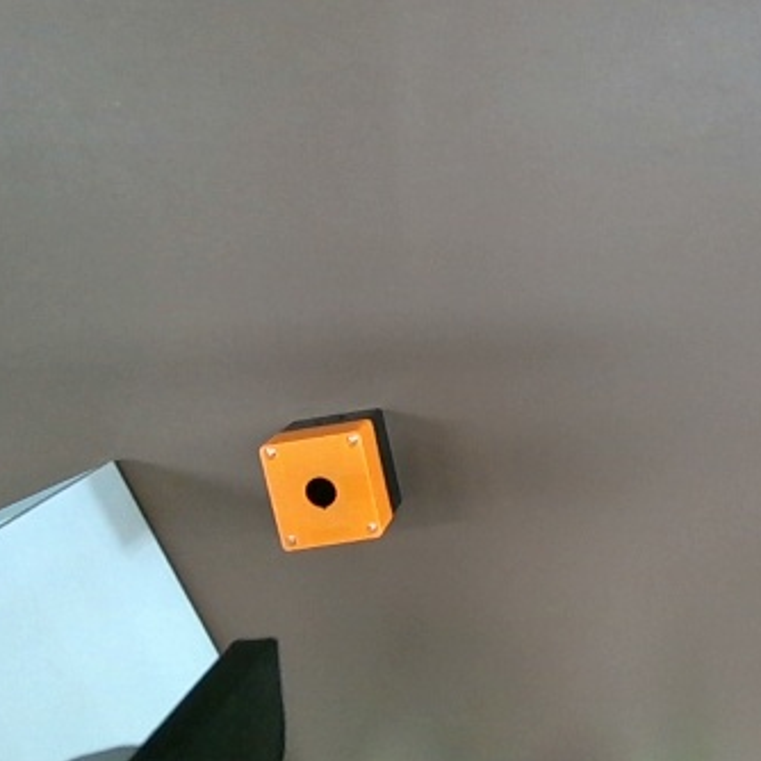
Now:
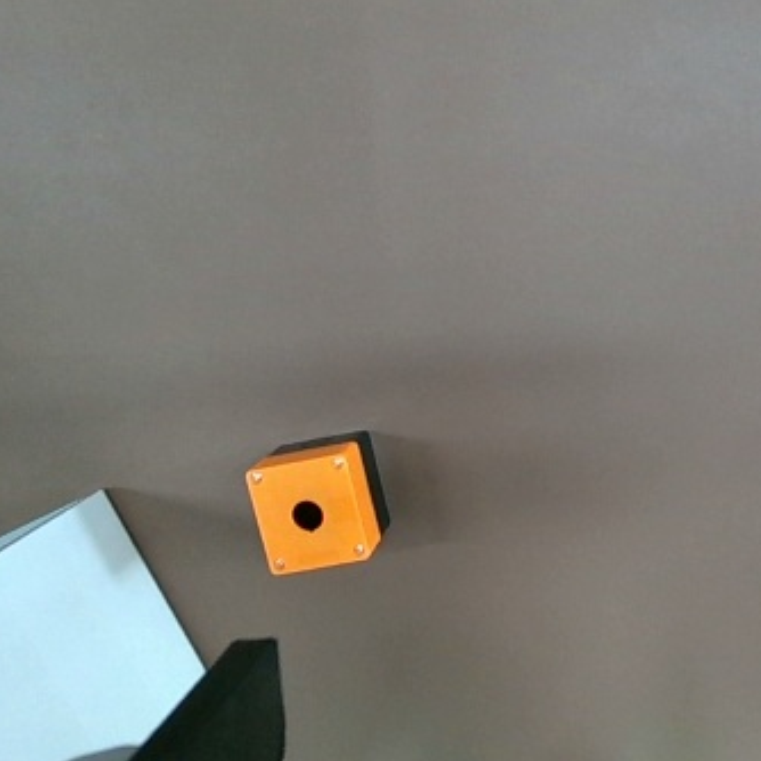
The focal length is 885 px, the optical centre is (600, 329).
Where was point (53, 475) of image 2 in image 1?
[63, 445]
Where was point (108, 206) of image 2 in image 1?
[124, 175]
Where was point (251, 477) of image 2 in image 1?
[265, 452]
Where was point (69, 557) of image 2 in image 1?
[79, 528]
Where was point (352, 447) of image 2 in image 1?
[366, 425]
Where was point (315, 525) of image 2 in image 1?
[328, 502]
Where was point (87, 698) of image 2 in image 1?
[98, 668]
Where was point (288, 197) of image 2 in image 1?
[306, 171]
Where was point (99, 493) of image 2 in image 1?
[109, 464]
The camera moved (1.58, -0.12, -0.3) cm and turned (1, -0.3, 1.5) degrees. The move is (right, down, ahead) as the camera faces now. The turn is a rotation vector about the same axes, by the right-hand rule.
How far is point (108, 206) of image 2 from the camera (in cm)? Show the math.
Match in image 1: (124, 175)
Lens distortion: small
With the camera's turn undone = (124, 175) rotated by (-1, 0.3, -1.5) degrees = (128, 204)
Parallax in x = 128 - 108 = 20 px
Pixels from centre = 128 - 600 = -472 px
Depth = (focal length × move right - pixels from centre × move ahead) / parallax = (885 × 1.58 - (-472) × (-0.3)) / 20 = (1398.3 - 141.6) / 20 = 1256.7 / 20 = 62.8 cm
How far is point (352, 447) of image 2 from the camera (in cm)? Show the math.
Match in image 1: (366, 425)
Lens distortion: small
With the camera's turn undone = (366, 425) rotated by (-1, 0.3, -1.5) degrees = (373, 447)
Parallax in x = 373 - 352 = 21 px
Pixels from centre = 373 - 600 = -227 px
Depth = (focal length × move right - pixels from centre × move ahead) / parallax = (885 × 1.58 - (-227) × (-0.3)) / 21 = (1398.3 - 68.1) / 21 = 1330.2 / 21 = 63.3 cm
